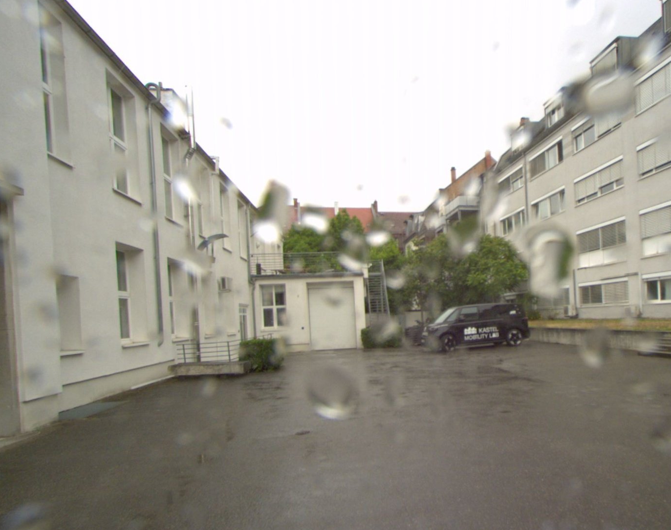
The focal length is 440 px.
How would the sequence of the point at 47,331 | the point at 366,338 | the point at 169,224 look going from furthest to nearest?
the point at 366,338
the point at 169,224
the point at 47,331

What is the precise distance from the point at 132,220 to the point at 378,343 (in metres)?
12.4

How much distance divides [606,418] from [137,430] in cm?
732

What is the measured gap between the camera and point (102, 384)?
1043 cm

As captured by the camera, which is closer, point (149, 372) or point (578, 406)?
point (578, 406)

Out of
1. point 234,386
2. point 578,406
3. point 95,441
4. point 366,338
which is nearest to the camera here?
point 578,406

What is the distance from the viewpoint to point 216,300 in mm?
18216

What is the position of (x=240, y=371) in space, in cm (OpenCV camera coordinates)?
(-238, 288, 1247)

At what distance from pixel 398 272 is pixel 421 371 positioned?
2315 cm

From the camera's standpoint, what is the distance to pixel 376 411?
759 cm

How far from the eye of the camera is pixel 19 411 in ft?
23.7

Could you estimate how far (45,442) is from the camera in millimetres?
7226

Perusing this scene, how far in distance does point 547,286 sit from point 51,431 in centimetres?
2701

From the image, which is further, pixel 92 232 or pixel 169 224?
pixel 169 224

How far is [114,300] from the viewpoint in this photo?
11274mm

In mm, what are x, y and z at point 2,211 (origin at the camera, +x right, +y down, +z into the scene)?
(-4493, -668, 7553)

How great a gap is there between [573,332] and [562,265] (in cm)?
1168

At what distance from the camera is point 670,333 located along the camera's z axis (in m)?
11.3

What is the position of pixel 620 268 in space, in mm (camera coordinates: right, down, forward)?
(14491, 23, 20268)

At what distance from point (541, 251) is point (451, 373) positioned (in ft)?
67.5

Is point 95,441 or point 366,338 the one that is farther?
point 366,338

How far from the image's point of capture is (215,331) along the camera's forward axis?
59.3ft

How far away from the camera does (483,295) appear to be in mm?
31143
